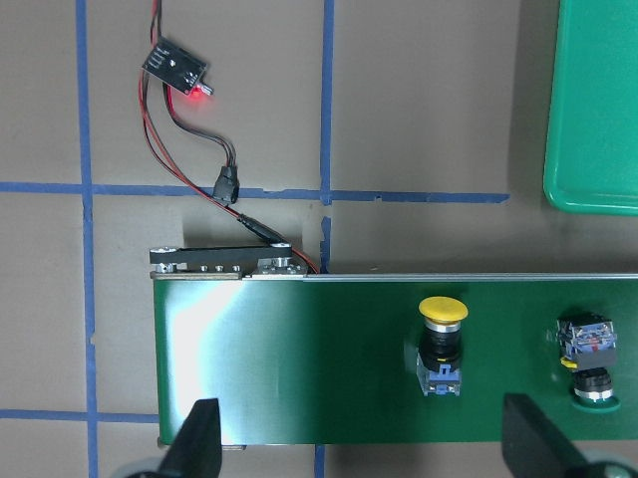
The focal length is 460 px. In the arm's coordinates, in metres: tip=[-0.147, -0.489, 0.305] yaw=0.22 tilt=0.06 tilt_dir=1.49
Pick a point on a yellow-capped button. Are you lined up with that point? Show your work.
Yellow-capped button: pixel (442, 309)
Going straight down, the gripper lands at: (333, 291)
Offset right in the picture ≈ 0.092 m
Offset up in the picture ≈ -0.015 m
Picture right, in the arm's axes = (cos(yaw), sin(yaw)) = (cos(0.22), sin(0.22)) = (0.976, 0.218)
Picture up, in the arm's axes = (-sin(yaw), cos(yaw)) = (-0.218, 0.976)
Move = offset right * picture right + offset up * picture up = 0.092 * (0.976, 0.218) + (-0.015) * (-0.218, 0.976) = (0.093, 0.005) m
Goal = tip + move = (-0.147, -0.489) + (0.093, 0.005) = (-0.054, -0.484) m
Distance to move = sqrt(0.093^2 + 0.005^2) = 0.093 m
Lined up (within 0.02 m)? 0.093 >= 0.02, so no
